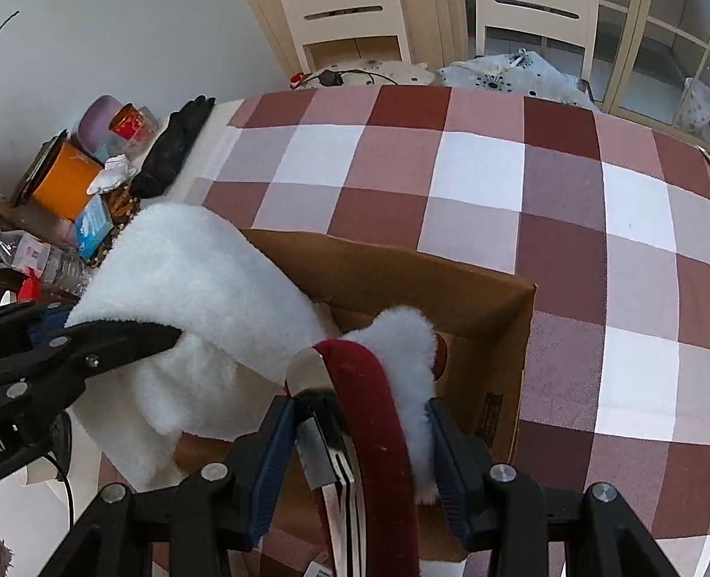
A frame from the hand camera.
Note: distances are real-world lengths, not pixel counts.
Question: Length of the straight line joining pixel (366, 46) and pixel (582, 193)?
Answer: 35.8 inches

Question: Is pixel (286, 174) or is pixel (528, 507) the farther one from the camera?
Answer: Pixel (286, 174)

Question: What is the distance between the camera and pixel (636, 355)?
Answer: 8.6 inches

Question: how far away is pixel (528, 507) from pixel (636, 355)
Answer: 10.0 inches

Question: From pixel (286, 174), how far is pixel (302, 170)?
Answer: 0.9 inches

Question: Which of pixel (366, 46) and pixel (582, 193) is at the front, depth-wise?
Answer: Pixel (582, 193)

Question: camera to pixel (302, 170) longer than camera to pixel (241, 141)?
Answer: No

